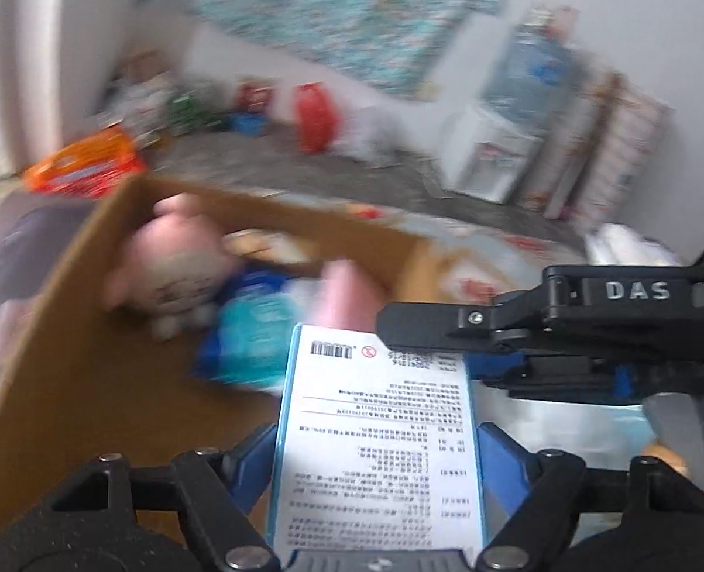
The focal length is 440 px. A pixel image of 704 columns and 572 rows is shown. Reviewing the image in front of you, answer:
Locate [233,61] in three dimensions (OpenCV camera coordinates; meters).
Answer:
(-0.489, -0.917, 1.575)

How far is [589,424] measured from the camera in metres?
0.308

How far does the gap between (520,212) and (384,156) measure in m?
0.655

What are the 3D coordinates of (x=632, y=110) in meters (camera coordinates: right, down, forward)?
(1.175, -0.788, 1.493)

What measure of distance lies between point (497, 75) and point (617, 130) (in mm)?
609

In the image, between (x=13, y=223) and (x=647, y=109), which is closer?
(x=13, y=223)

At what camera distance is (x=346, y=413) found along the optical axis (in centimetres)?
13.5

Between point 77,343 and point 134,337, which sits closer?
point 77,343

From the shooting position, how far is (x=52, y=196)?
1.674 feet

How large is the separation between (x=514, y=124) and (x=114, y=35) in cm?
157.4

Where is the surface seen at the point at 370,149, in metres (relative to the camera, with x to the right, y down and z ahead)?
(0.068, -0.553, 1.716)

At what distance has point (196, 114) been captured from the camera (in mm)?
1548

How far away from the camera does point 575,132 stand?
5.335ft

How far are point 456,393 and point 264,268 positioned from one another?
0.987 ft

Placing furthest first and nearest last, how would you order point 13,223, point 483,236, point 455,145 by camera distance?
point 455,145
point 483,236
point 13,223

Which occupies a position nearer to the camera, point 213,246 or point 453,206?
point 213,246

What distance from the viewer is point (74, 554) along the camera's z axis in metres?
0.051

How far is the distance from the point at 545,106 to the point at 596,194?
0.533m

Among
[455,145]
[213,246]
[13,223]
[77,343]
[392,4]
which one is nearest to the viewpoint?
[77,343]

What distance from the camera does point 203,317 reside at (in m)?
0.378

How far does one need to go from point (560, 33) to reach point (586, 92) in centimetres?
31.1

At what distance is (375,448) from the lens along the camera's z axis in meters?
0.128

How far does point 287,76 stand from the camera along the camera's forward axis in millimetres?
1644
